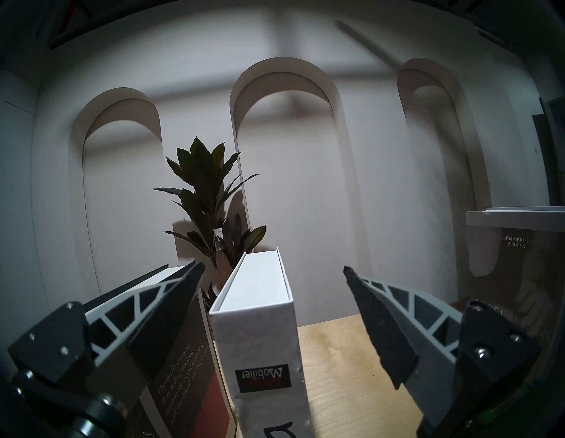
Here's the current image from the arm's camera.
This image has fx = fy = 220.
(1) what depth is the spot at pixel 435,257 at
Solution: 169.3 centimeters
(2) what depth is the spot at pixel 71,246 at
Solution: 132.7 centimeters
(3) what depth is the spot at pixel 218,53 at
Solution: 141.4 centimeters
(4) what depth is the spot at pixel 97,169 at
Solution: 152.2 centimeters
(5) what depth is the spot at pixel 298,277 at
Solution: 163.0 centimeters
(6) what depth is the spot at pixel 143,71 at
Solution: 137.3 centimeters
